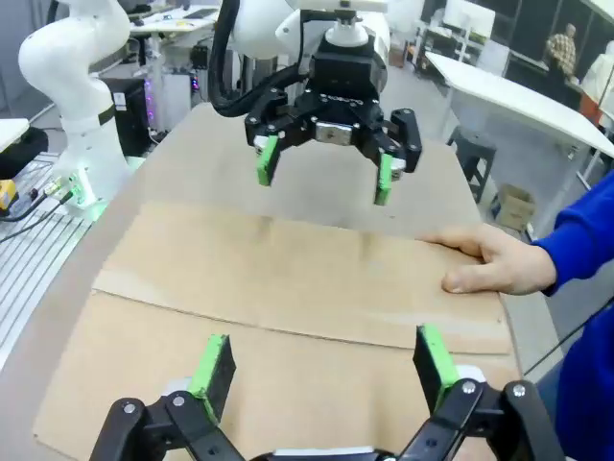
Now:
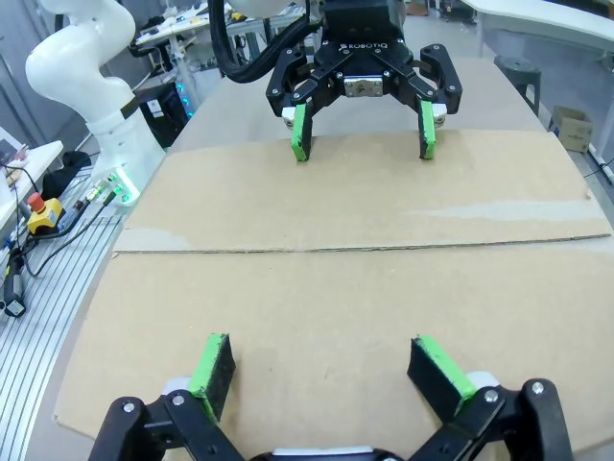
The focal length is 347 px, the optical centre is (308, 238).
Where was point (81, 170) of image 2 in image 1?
[40, 154]
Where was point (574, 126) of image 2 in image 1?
[516, 205]
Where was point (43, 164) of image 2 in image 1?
[6, 141]
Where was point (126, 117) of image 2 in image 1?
[101, 124]
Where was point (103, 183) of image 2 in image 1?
[62, 181]
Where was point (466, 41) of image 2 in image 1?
[434, 100]
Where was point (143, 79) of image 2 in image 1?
[113, 64]
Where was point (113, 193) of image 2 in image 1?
[71, 193]
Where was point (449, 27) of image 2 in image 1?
[421, 85]
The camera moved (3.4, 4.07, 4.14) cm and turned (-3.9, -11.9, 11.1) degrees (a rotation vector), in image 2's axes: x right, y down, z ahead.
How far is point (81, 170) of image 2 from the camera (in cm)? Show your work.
In image 1: (40, 154)
Lens distortion: too large to triangulate
Depth by eye: about 85.5 cm
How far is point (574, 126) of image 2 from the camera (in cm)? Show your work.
In image 1: (516, 205)
Lens distortion: too large to triangulate
Depth by eye: about 146.9 cm
